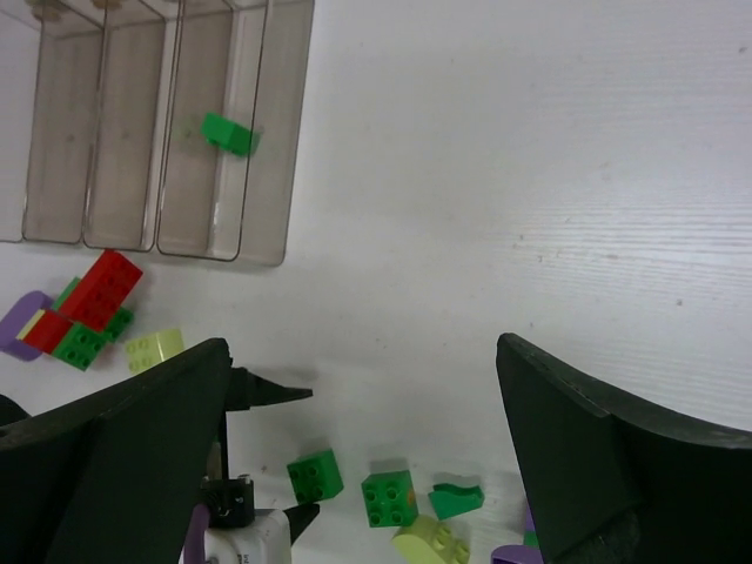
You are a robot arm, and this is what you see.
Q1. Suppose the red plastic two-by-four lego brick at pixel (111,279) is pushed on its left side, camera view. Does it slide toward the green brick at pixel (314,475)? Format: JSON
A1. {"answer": "yes"}

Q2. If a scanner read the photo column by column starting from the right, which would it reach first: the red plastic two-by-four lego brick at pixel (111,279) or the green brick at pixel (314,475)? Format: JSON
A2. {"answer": "the green brick"}

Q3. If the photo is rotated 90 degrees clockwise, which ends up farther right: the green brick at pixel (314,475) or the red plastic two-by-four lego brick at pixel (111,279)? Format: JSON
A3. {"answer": "the red plastic two-by-four lego brick"}

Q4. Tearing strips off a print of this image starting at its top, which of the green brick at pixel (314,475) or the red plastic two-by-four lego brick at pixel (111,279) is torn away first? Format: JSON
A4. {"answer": "the red plastic two-by-four lego brick"}

